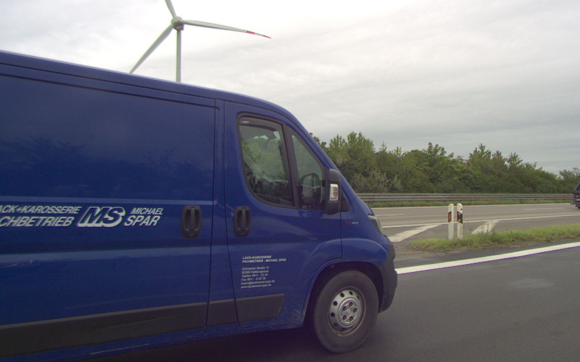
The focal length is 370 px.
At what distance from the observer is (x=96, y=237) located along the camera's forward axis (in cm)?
237

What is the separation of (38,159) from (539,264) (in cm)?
794

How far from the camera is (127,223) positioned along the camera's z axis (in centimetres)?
251

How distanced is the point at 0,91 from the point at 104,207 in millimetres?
848

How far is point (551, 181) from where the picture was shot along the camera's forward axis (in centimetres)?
4353

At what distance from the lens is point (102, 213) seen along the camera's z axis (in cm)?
241

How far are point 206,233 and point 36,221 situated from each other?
3.47 feet

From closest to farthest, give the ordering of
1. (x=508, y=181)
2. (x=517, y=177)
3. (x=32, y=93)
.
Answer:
(x=32, y=93)
(x=508, y=181)
(x=517, y=177)

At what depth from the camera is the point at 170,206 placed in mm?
2736

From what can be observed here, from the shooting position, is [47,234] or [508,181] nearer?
[47,234]

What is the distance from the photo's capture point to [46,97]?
2.42 m

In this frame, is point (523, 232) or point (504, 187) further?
point (504, 187)

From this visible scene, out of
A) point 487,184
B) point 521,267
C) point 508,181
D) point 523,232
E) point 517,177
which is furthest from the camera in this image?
point 517,177

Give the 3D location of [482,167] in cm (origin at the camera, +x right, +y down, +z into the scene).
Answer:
(2041, -139, 3780)

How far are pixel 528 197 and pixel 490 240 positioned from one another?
31213 millimetres

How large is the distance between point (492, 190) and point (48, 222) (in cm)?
3611

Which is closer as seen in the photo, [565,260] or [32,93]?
[32,93]

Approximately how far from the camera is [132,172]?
2.57 metres

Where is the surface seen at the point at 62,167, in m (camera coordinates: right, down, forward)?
(-1.39, -0.08, 2.37)

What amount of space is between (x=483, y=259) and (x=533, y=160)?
47964 millimetres

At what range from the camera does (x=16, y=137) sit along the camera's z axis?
2322 millimetres

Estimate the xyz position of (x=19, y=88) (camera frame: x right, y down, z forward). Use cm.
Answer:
(-159, -52, 230)

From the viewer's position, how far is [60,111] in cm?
236
